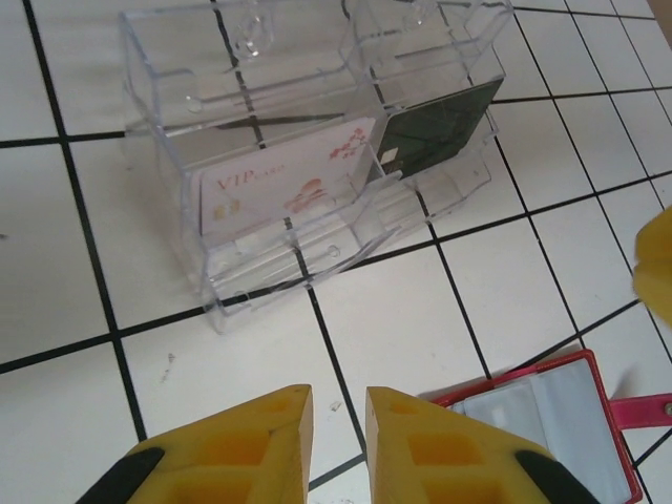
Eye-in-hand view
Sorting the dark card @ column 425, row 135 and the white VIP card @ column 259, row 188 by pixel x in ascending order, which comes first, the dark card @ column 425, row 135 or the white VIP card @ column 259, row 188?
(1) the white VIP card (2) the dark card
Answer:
1
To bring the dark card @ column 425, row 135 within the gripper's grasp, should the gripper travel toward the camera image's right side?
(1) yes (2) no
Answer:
1
